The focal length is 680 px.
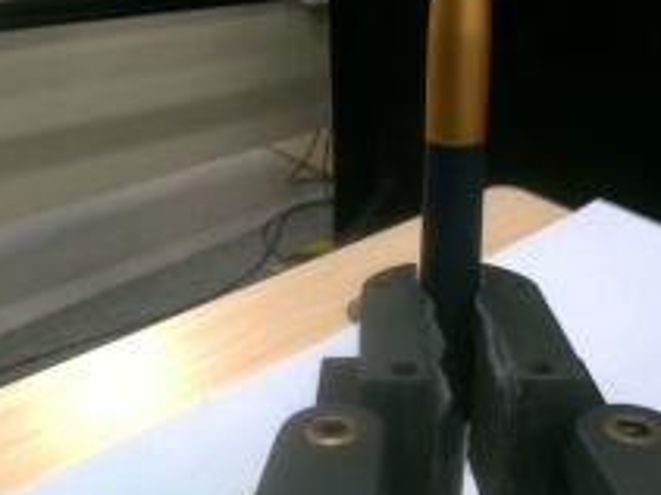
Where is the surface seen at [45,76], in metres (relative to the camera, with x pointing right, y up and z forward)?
(-0.539, 0.323, 1.349)

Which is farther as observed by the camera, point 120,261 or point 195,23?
point 120,261

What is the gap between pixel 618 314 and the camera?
0.44 metres

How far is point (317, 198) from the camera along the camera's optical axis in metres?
2.14

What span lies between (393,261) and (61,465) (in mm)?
278

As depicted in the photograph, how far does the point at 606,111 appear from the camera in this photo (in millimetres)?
1114

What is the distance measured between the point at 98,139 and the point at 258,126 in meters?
0.43

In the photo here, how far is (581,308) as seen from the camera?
0.44 meters

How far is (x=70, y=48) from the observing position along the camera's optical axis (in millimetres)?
1363

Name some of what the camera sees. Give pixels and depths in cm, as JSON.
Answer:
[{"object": "slim brush", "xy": [458, 217], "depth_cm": 9.4}]

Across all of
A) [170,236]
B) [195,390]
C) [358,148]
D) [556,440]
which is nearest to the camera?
[556,440]

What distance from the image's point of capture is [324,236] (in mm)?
1958

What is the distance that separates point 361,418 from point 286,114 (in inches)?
70.25

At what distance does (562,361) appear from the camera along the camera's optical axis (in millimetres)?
78

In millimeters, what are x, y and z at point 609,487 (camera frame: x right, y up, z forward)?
(26, -22, 60)

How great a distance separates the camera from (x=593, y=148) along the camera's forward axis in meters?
1.16

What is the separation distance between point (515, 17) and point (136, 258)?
43.36 inches

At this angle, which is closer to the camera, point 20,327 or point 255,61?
point 20,327
